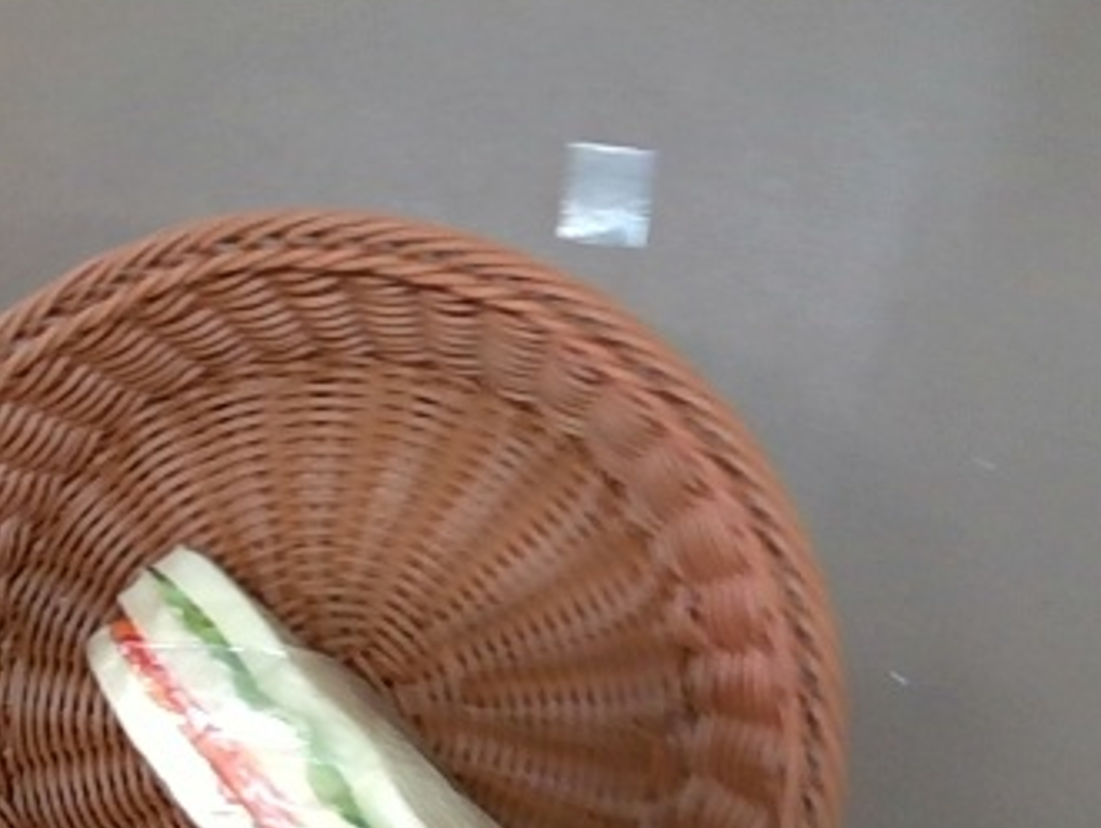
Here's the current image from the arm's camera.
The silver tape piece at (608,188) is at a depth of 39.8 cm.
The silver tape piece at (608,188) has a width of 2.7 cm.
